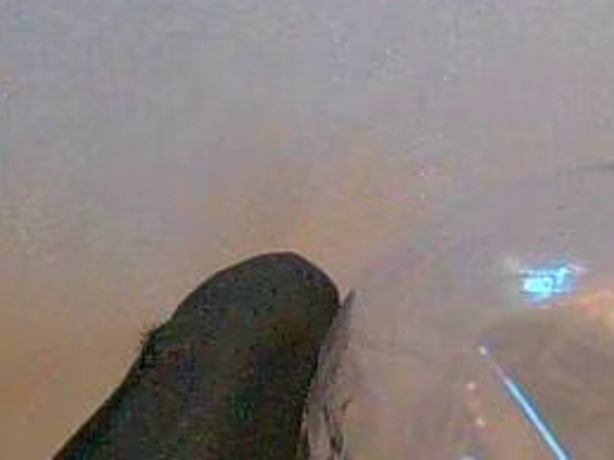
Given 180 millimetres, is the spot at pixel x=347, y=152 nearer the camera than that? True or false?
False.

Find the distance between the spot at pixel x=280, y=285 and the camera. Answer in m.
0.088

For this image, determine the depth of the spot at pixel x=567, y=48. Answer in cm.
23.5

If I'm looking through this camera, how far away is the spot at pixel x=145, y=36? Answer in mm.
195

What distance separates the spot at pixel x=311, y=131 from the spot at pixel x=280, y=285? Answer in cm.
13.5

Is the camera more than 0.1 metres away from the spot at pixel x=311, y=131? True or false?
True.

